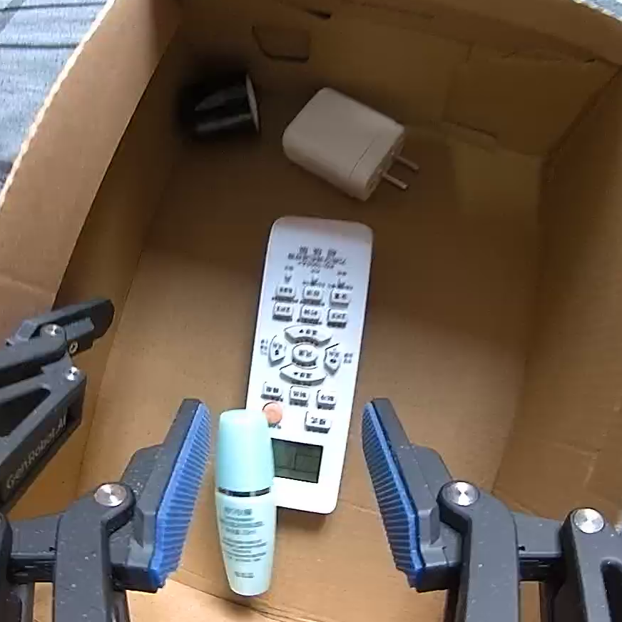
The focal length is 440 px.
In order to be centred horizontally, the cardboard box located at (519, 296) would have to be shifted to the left.
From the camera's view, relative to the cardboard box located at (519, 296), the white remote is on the left.
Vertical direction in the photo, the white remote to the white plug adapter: up.
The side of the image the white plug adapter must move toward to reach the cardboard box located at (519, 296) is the right.
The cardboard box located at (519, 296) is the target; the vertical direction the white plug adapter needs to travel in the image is down.
